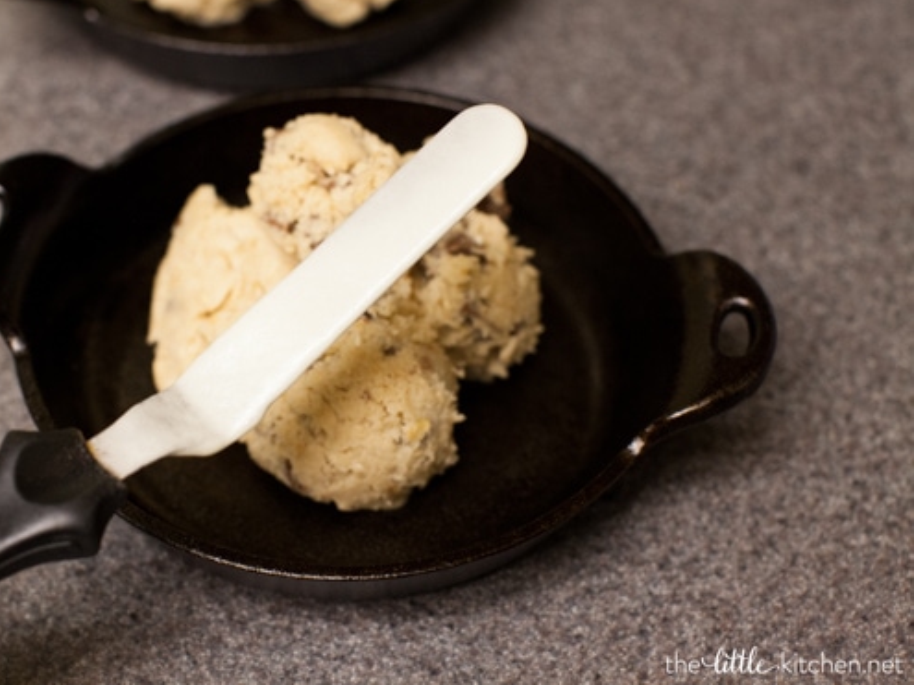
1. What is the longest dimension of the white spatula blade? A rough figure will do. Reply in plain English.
My estimate is 104 mm.
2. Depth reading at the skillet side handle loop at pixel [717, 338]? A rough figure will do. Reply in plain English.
Somewhere near 372 mm.
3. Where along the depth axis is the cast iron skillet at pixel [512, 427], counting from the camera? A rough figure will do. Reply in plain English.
401 mm.
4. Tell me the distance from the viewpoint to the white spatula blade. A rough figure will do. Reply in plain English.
The white spatula blade sits about 339 mm away.
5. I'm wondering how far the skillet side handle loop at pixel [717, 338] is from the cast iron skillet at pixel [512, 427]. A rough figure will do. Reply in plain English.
Close to 54 mm.
